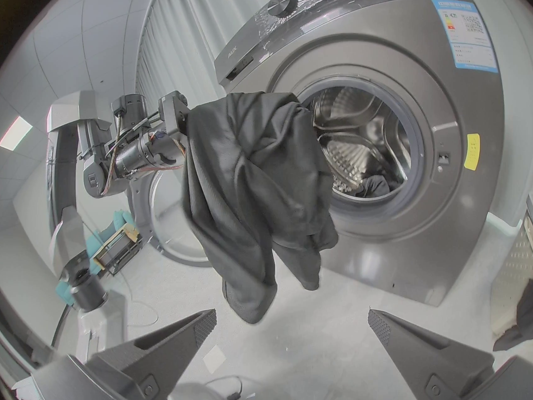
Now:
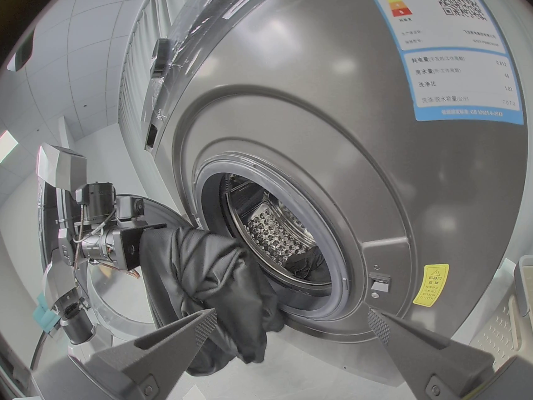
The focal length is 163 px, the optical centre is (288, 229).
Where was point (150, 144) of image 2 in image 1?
[231, 78]
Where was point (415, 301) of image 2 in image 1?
[465, 165]
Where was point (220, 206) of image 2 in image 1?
hidden
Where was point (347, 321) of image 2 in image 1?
[415, 209]
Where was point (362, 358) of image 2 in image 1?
[419, 259]
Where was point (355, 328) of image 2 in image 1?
[420, 215]
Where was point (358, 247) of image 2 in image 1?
[430, 130]
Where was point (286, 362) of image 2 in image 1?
[334, 291]
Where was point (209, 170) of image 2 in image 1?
[319, 86]
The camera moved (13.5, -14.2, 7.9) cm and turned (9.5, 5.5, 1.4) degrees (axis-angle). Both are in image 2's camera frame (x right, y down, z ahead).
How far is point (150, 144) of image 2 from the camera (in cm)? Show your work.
Same point in image 1: (231, 78)
Lens distortion: too large to triangulate
Depth ≈ 29.3 cm
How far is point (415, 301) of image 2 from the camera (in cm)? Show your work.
Same point in image 1: (465, 165)
Lens distortion: too large to triangulate
Depth ≈ 12.0 cm
